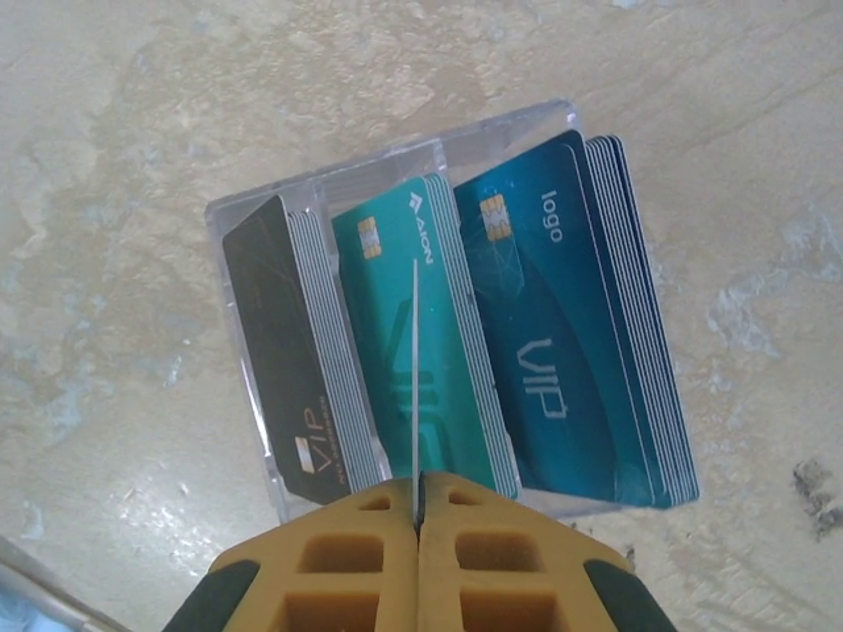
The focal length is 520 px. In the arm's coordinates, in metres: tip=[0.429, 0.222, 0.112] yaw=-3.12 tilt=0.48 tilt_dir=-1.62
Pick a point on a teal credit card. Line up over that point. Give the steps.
Teal credit card: at (393, 231)
Going straight down, the gripper lands at: (416, 437)
Gap right in the image ≈ -0.007 m
Gap up in the image ≈ 0.056 m
Image right, in the arm's axes = (cos(yaw), sin(yaw)) = (cos(-3.12), sin(-3.12)) = (-1.000, -0.022)
Image up, in the arm's axes = (-sin(yaw), cos(yaw)) = (0.022, -1.000)
Move = gap right * image right + gap up * image up = -0.007 * (-1.000, -0.022) + 0.056 * (0.022, -1.000) = (0.008, -0.056) m
Goal = tip + move = (0.429, 0.222) + (0.008, -0.056) = (0.437, 0.166) m
Distance to move = sqrt(0.008^2 + (-0.056)^2) = 0.057 m
Lined up to begin with (within 0.02 m)? 0.057 >= 0.02, so no
